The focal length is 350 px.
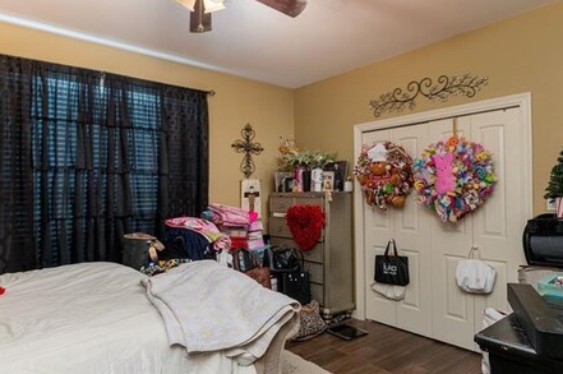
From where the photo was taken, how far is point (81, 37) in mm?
2876

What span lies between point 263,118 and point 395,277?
220 centimetres

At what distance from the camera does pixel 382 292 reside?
3439 millimetres

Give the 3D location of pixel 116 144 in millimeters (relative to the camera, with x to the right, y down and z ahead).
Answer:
(-1383, -354, 2964)

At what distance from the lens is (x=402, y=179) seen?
3.15m

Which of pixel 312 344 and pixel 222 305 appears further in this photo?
pixel 312 344

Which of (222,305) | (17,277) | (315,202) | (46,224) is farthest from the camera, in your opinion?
(315,202)

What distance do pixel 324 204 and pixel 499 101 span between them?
5.45ft

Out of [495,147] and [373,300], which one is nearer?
[495,147]

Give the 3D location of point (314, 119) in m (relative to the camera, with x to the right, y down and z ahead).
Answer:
(0.38, -0.79, 4.12)

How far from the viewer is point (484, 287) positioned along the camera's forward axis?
2.72m

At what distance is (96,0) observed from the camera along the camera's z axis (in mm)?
2320

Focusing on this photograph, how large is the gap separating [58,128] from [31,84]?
0.35 meters

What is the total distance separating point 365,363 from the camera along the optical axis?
2696 millimetres

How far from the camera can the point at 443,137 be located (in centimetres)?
301

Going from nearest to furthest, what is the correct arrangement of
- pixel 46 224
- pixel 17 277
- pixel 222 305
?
pixel 222 305, pixel 17 277, pixel 46 224

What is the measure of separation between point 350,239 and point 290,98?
1864 mm

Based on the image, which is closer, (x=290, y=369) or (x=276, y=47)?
(x=290, y=369)

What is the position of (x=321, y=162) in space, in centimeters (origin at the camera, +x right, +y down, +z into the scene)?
(42, -26, 377)

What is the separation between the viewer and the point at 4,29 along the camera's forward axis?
2.59 m

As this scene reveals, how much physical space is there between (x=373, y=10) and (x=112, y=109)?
7.20ft

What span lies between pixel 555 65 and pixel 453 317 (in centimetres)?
203

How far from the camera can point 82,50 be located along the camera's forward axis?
2906 mm
